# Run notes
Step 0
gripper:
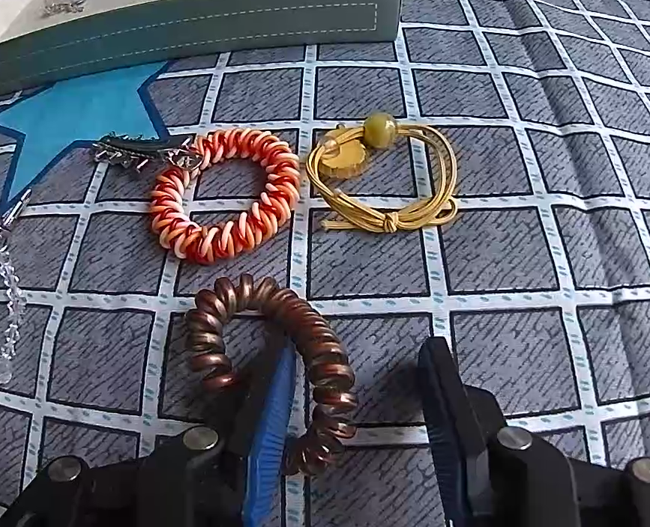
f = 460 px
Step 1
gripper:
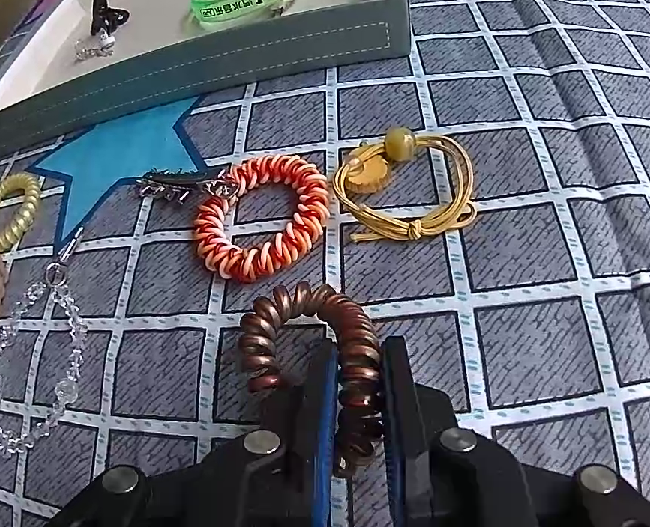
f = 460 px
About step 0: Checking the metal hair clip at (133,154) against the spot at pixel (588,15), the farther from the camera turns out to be the spot at pixel (588,15).
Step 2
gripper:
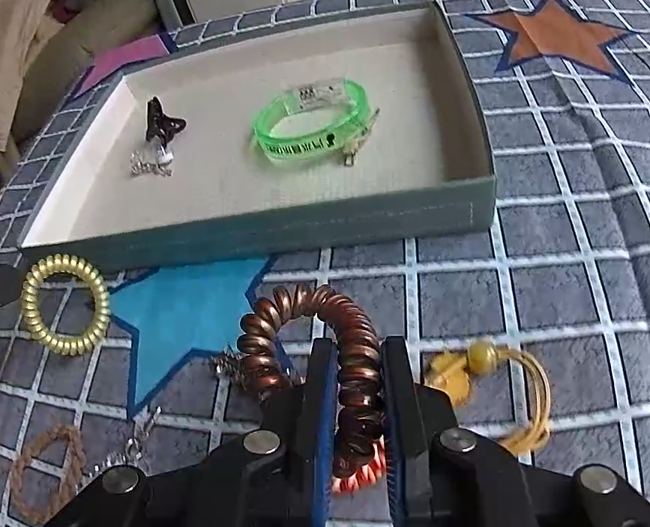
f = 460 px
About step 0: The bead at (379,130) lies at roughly 164 mm from the camera.
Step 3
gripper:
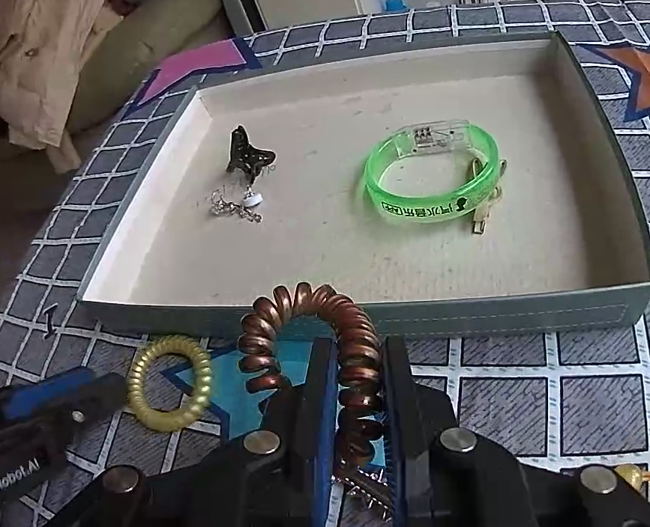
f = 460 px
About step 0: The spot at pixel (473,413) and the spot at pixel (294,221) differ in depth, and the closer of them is the spot at pixel (473,413).
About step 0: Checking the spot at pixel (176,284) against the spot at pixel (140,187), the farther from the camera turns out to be the spot at pixel (140,187).
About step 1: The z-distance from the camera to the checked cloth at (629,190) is 153 mm.
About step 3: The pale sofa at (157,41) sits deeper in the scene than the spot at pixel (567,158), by 616 mm.
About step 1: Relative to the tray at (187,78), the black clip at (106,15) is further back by 71 mm.
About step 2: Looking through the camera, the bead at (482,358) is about 175 mm away.
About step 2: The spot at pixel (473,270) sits 208 mm from the camera.
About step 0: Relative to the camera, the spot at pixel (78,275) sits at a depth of 150 mm.
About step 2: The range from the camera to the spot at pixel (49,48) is 870 mm.
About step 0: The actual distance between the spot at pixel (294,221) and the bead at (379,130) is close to 47 mm.
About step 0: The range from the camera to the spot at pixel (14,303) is 141 mm.
